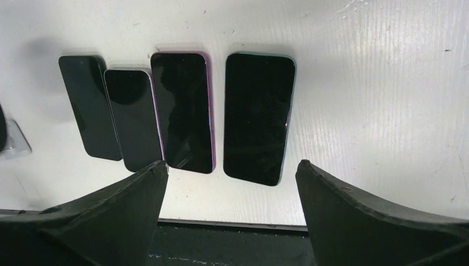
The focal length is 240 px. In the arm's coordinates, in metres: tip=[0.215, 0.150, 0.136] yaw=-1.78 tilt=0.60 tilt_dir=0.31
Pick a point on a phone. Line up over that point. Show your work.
Phone: at (257, 122)
Where the gripper would land: (269, 113)
Offset right in the picture ≈ -0.013 m
Offset up in the picture ≈ -0.011 m
Picture right, in the arm's axes = (cos(yaw), sin(yaw)) = (cos(-1.78), sin(-1.78)) = (-0.208, -0.978)
Picture up, in the arm's axes = (-sin(yaw), cos(yaw)) = (0.978, -0.208)
Move = offset right × picture right + offset up × picture up = -0.013 × (-0.208, -0.978) + (-0.011) × (0.978, -0.208) = (-0.008, 0.015) m
Target = tip + move = (0.215, 0.150) + (-0.008, 0.015) = (0.207, 0.165) m
Distance to move = √((-0.008)² + 0.015²) = 0.017 m
Already lined up (within 0.02 m)? 0.017 < 0.02, so yes
